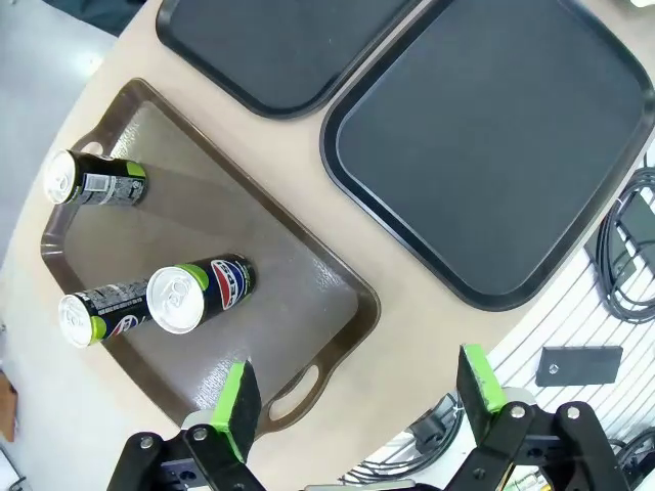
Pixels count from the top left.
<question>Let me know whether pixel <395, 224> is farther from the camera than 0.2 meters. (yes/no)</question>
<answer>Yes.</answer>
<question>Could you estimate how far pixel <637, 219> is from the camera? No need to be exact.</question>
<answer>41 centimeters.</answer>
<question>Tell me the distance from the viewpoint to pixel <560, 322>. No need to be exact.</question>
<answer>46 centimeters.</answer>
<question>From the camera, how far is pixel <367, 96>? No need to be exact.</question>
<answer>34 centimeters.</answer>
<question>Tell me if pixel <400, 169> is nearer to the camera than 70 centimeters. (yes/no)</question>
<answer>Yes.</answer>
